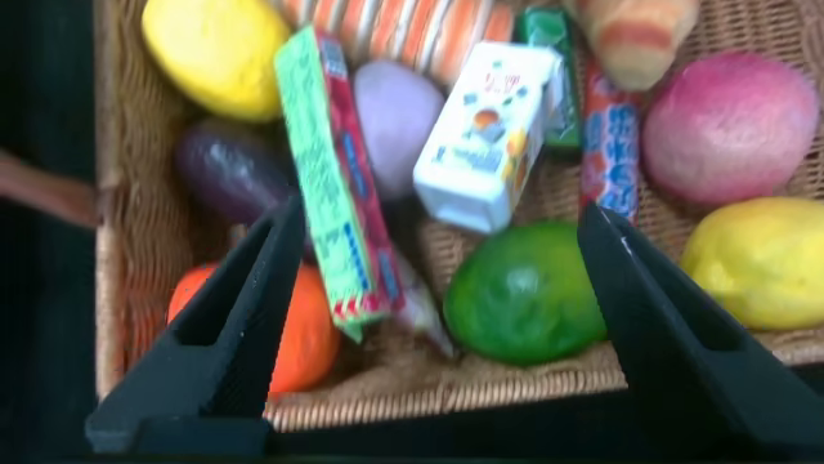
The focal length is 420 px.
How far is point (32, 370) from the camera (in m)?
0.223
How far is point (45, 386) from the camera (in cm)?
22.2
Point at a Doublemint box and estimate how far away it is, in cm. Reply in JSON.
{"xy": [348, 227], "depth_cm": 16.9}
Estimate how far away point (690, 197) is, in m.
0.212
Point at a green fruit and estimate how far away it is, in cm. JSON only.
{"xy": [522, 313], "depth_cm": 17.3}
